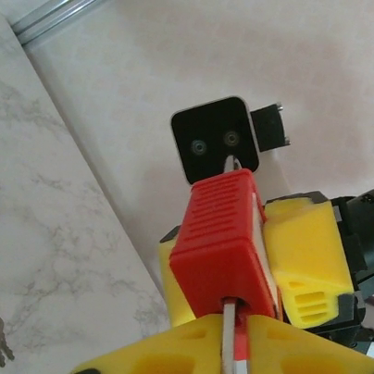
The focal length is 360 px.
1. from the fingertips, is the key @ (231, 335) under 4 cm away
yes
